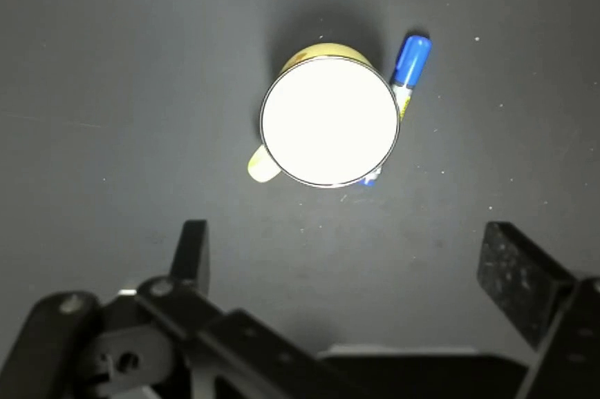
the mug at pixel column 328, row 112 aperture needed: 9.7 centimeters.
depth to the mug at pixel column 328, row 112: 35.3 centimeters.
